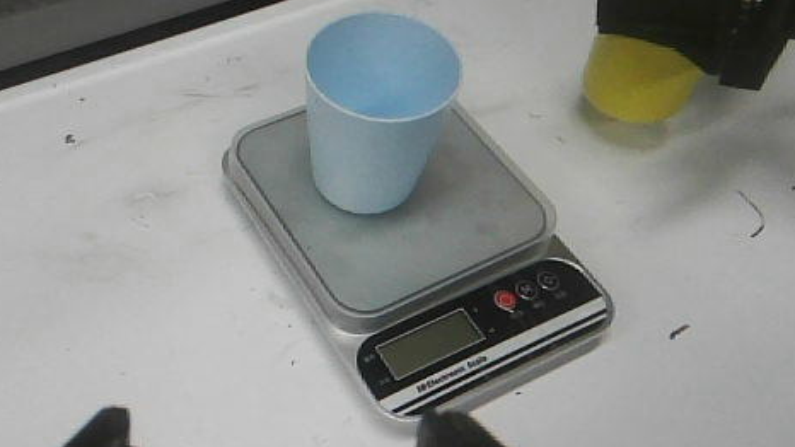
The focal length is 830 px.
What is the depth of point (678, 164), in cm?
53.1
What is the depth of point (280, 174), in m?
0.461
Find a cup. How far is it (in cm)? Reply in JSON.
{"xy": [384, 74], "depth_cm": 43.1}
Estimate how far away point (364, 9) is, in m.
0.609
